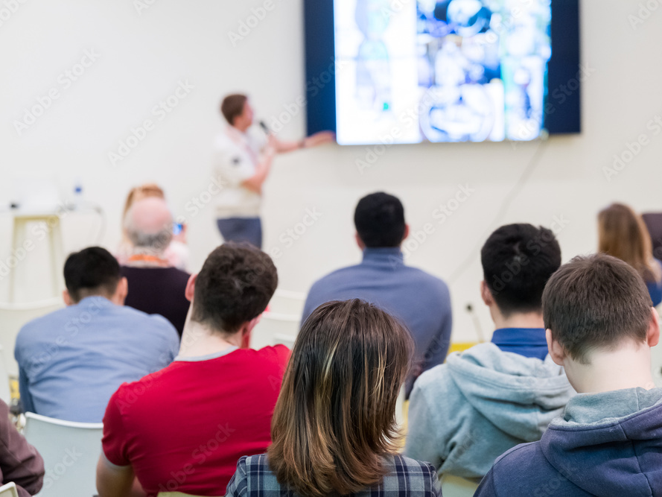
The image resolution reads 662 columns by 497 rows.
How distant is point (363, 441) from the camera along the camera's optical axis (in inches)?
39.9

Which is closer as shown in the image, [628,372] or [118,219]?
[628,372]

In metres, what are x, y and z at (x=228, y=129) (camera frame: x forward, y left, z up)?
(4.76, 0.73, 0.84)

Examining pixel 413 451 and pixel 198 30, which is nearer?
pixel 413 451

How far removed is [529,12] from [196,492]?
4.47 m

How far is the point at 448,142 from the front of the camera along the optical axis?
5144 mm

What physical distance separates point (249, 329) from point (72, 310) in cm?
81

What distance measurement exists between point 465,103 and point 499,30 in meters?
0.57

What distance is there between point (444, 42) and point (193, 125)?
6.67 feet

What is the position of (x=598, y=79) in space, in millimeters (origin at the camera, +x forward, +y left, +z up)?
(5031, -2028, 1283)

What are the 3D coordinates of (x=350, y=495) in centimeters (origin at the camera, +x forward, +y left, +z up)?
(103, -3, -38)

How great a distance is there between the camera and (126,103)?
530 centimetres

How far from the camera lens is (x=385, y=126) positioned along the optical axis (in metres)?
5.08

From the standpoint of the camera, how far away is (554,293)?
1.09m

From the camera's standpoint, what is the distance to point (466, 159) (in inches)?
203

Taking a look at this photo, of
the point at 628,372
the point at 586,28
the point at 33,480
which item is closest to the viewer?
the point at 628,372

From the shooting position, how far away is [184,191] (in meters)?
5.38

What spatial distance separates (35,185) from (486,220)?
336 centimetres

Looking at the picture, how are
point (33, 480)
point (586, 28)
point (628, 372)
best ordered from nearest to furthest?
point (628, 372)
point (33, 480)
point (586, 28)

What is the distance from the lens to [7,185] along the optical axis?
17.6ft

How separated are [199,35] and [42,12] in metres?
1.24

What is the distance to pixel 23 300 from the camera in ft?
17.8
